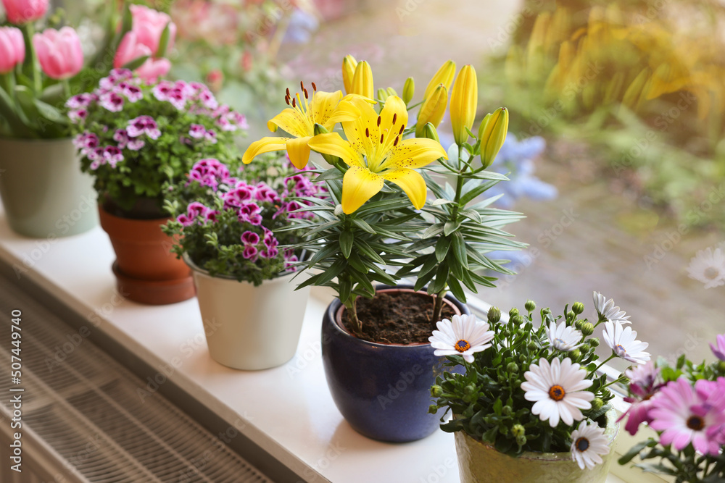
Q: The potted plant at column 391, row 235 or the white plastic pot at column 249, row 319, which one's closer? Format: JSON
A: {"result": "potted plant"}
Q: With the gripper opened to 40 centimeters, will the blue ceramic pot at column 381, row 379 fit between the fingers? Format: JSON
A: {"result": true}
Q: How broad is the white plastic pot at column 249, row 319 in cm? Format: JSON
A: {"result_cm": 13.1}
Q: Tell me how far into the scene the green foliage at column 503, row 393 sits, measured from the camera. In cm, please. Format: JSON
A: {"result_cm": 79.6}
